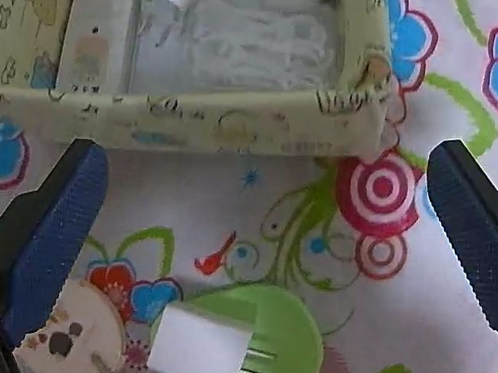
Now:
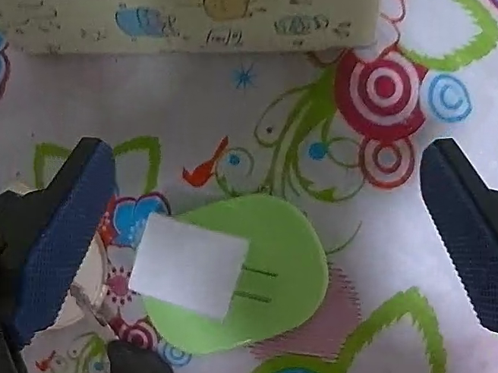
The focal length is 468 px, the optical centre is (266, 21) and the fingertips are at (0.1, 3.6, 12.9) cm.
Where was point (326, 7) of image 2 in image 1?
[329, 138]
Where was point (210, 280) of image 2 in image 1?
[218, 357]
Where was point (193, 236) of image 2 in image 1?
[203, 320]
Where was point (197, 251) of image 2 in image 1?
[206, 333]
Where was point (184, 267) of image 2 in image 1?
[195, 347]
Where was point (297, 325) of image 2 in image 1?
out of view
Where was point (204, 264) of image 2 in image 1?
[213, 344]
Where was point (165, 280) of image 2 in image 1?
[178, 359]
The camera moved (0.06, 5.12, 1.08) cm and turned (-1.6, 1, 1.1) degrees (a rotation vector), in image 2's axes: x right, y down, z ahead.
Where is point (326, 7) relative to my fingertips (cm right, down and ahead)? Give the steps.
In image 1: (329, 138)
Lens distortion: small
With the camera's turn undone = (329, 138) rotated by (1.6, -1, -1.1) degrees = (322, 123)
Shift in y = 123 - 7 = 116 px
Pixels from centre = 123 - 21 = 102 px
Depth = (focal length × move down - pixels from centre × move ahead) / shift = (468 × 5.12 - 102 × 1.08) / 116 = (2396.16 - 110.16) / 116 = 2286 / 116 = 19.7 cm
Right of the camera = (x - centre x) × depth / focal length = (326 - 266) × 19.7 / 468 = 2.5 cm
Down from the camera = (y - centre y) × depth / focal length = (7 - 21) × 19.7 / 468 = -0.6 cm
From the fingertips = (right, down, depth) - fingertips = (2.5, -0.6, 19.7) - (0.1, 3.6, 12.9) = (2.4, -4.2, 6.8) cm
Would closing now pinch that exact spot? no
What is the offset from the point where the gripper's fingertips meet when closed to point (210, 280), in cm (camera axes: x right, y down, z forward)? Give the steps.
In image 1: (218, 357)
Lens distortion: too large to triangulate
Estimated depth ≈ 17.4 cm
Right of the camera ≈ -2.4 cm
Down from the camera ≈ 10.9 cm
From the fingertips = (right, down, depth) - fingertips = (-2.4, 10.9, 17.4) - (0.1, 3.6, 12.9) = (-2.5, 7.3, 4.5) cm
Would closing now pinch that exact spot? no
